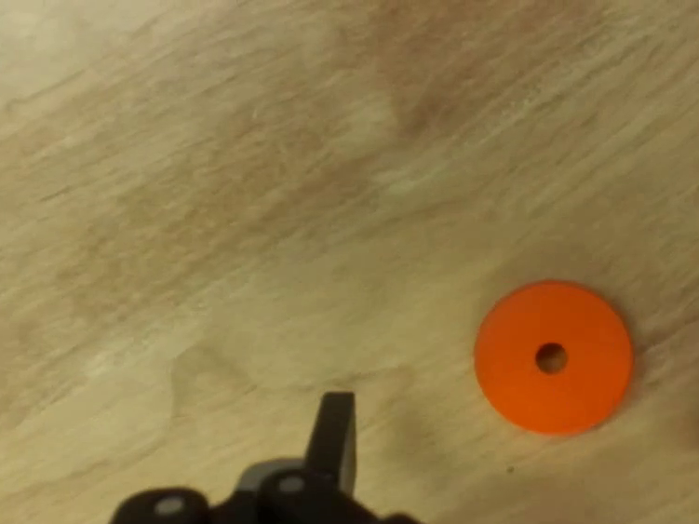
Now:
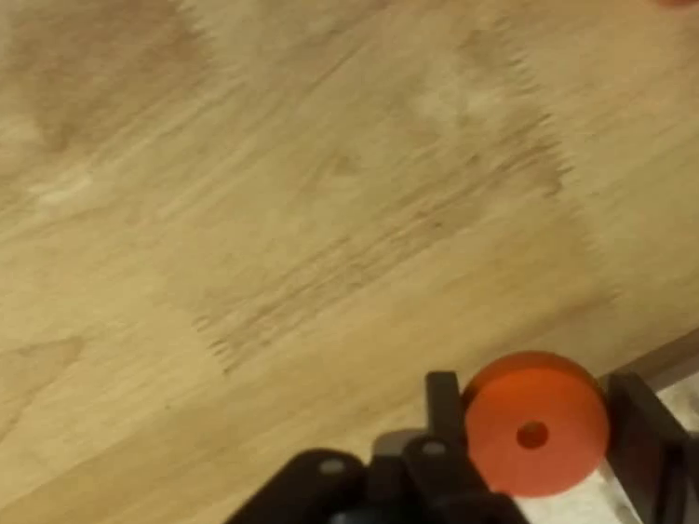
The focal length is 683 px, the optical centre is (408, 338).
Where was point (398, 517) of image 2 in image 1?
on the gripper
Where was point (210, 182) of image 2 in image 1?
[595, 164]
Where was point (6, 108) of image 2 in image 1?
[364, 84]
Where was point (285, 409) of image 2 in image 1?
[672, 485]
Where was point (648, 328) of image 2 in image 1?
out of view
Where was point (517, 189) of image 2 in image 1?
out of view
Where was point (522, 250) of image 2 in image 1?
out of view
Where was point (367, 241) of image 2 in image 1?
out of view
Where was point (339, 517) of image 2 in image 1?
on the gripper
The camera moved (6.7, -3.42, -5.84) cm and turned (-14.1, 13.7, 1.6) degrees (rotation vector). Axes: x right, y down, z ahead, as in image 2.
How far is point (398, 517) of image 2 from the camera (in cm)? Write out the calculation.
Same point in image 1: it moves with the camera, so can't triangulate
Depth ~ 11.8 cm
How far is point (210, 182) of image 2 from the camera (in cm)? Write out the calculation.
Same point in image 1: (595, 164)
Lens distortion: small
Corrected for the turn = (595, 164) rotated by (14.1, -13.7, -1.6) degrees = (429, -25)
Disparity in x = 429 - 210 = 219 px
Pixels from centre = 429 - 408 = 21 px
Depth = (focal length * move right - pixels from centre * move ahead) / disparity = (683 * 6.7 - 21 * (-5.84)) / 219 = (4576.1 - (-122.64)) / 219 = 4698.74 / 219 = 21.5 cm
